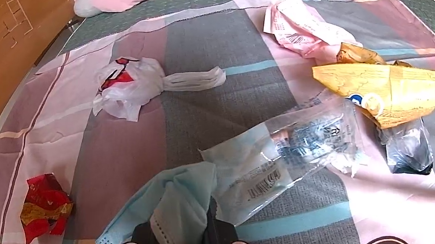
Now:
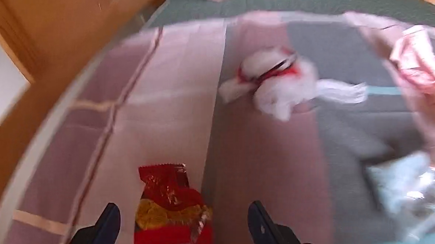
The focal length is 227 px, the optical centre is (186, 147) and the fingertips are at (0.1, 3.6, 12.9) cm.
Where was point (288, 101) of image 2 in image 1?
[134, 103]
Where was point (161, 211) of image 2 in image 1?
[41, 211]
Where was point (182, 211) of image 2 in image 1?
[56, 210]
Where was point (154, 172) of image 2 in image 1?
[34, 181]
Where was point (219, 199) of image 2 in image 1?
[80, 196]
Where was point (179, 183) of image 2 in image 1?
[52, 187]
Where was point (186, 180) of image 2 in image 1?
[58, 185]
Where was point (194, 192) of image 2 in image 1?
[62, 194]
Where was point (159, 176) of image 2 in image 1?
[37, 184]
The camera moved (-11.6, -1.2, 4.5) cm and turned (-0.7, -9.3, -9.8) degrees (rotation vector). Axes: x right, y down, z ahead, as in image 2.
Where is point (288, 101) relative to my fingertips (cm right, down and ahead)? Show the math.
In image 1: (134, 103)
Lens distortion: too large to triangulate
Depth ≈ 21.0 cm
Right of the camera ≈ 10.4 cm
Down from the camera ≈ -4.8 cm
Offset = (right, down, depth) - fingertips = (10.4, -4.8, 21.0) - (0.1, 3.6, 12.9) = (10.3, -8.4, 8.1) cm
Is that point where the fingertips would close? no
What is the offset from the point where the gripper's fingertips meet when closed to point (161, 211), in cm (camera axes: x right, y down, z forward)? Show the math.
In image 1: (41, 211)
Lens distortion: too large to triangulate
Depth ≈ 17.8 cm
Right of the camera = (x - centre x) × depth / focal length = (161 - 186) × 17.8 / 227 = -2.0 cm
Down from the camera = (y - centre y) × depth / focal length = (211 - 147) × 17.8 / 227 = 5.0 cm
Offset = (right, down, depth) - fingertips = (-2.0, 5.0, 17.8) - (0.1, 3.6, 12.9) = (-2.1, 1.4, 4.9) cm
Is that point where the fingertips would close? no
